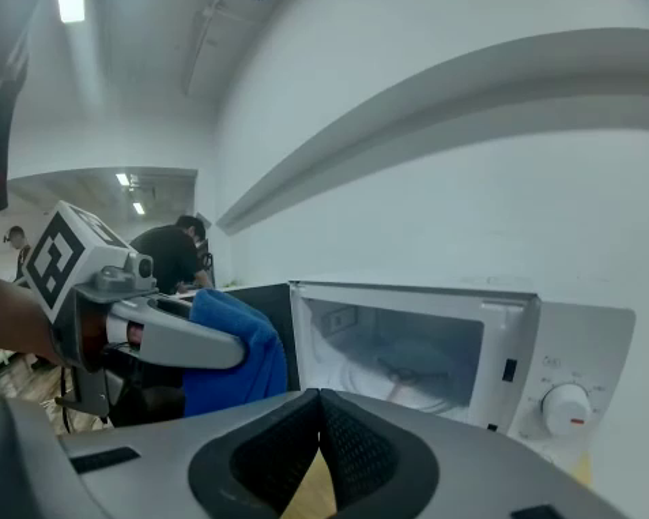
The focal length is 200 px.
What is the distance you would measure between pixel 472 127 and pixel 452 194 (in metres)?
0.21

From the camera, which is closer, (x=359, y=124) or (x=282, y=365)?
(x=282, y=365)

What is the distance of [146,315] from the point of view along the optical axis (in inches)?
4.22

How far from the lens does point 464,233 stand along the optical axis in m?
0.51

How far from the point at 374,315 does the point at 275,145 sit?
0.95 m

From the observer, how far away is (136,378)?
10.9 cm

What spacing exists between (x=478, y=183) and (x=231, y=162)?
5.670ft

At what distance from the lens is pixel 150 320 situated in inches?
4.17

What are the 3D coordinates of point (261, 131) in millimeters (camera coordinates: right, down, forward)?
(-367, -780, 1131)

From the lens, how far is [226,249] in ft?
7.09

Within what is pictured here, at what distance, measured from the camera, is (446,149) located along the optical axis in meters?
0.54

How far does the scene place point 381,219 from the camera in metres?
0.73

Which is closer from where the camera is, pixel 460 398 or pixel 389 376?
pixel 460 398

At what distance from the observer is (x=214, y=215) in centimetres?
210.2

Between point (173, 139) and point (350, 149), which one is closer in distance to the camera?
point (350, 149)

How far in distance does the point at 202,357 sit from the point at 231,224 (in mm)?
2156

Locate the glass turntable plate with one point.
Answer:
(384, 382)

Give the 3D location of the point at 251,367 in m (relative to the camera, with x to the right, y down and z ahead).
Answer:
(-0.055, 0.080, 0.136)
